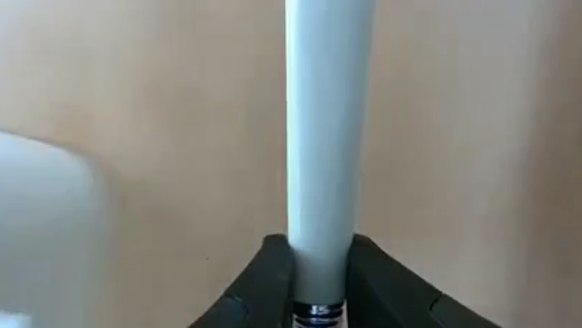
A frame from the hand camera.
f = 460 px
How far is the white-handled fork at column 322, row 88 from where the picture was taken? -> 82 mm
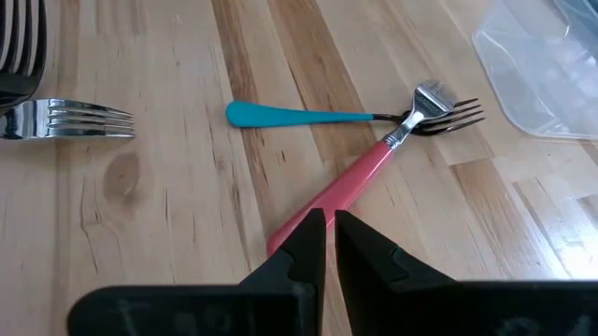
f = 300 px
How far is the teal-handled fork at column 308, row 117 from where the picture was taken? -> 200 mm
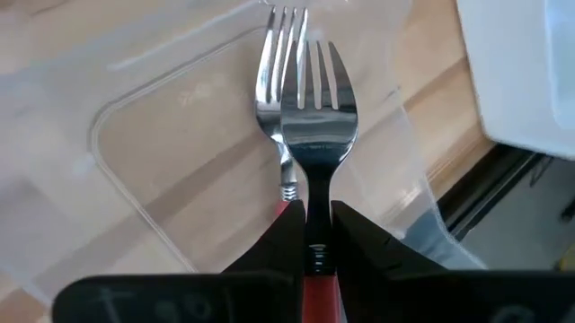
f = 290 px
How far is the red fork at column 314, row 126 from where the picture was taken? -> 101 mm
